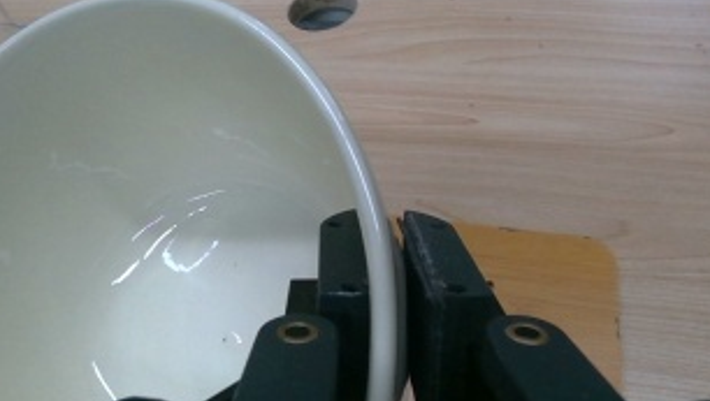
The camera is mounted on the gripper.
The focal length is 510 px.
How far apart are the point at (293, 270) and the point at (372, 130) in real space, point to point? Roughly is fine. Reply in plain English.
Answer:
Measured point to point, the point at (293, 270) and the point at (372, 130) are 0.14m apart.
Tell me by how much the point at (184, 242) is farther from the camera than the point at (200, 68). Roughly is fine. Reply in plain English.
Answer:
Depth-wise, the point at (184, 242) exceeds the point at (200, 68) by 0.04m.
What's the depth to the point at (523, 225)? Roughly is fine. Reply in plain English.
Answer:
The distance between the lens and the point at (523, 225) is 0.24m.
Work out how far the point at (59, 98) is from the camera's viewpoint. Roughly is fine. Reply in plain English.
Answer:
The point at (59, 98) sits 0.15m from the camera.
